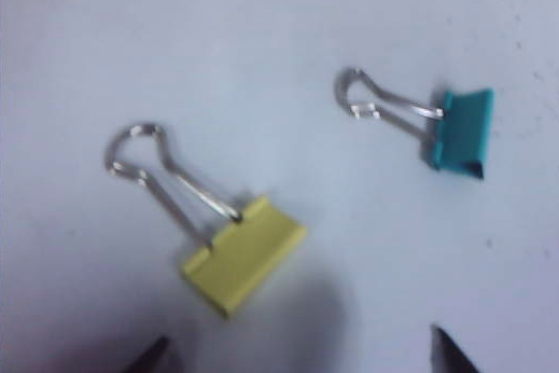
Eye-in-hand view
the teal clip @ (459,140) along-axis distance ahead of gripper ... 6.6 centimetres
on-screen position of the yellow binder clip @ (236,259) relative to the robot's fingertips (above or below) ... above
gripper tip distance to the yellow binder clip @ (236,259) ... 2.7 centimetres
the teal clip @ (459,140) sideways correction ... right: 4.2 centimetres
